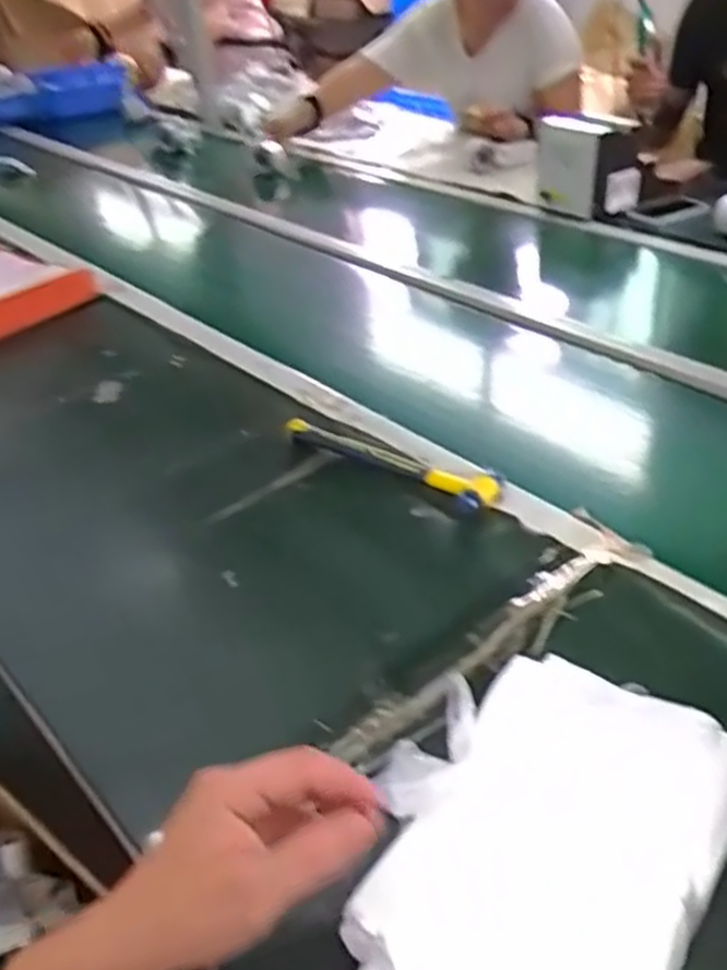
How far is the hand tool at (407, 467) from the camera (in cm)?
81.2
